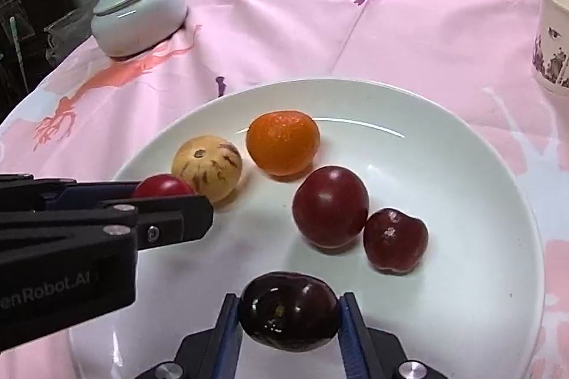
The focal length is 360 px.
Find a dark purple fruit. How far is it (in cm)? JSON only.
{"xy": [285, 310], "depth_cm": 10.4}
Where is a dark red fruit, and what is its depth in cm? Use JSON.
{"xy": [330, 202], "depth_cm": 17.1}
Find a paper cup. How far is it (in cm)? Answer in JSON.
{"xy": [564, 41], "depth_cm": 19.5}
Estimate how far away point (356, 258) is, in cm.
18.8
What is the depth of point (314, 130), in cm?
21.0
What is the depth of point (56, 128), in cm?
35.0
